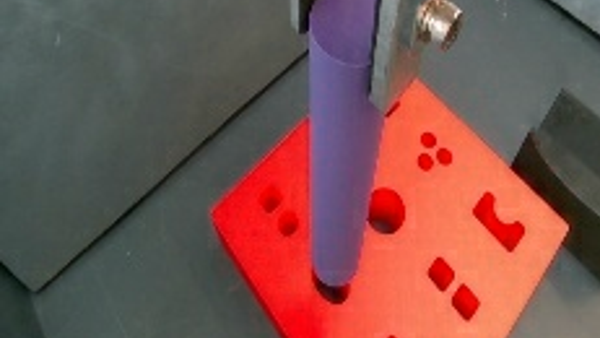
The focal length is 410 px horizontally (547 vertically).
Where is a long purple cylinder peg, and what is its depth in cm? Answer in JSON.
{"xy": [338, 157], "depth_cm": 18.0}
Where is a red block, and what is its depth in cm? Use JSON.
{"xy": [494, 313], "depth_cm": 32.6}
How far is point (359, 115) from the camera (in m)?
0.161
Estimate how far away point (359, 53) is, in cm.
14.7
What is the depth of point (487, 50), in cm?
51.9
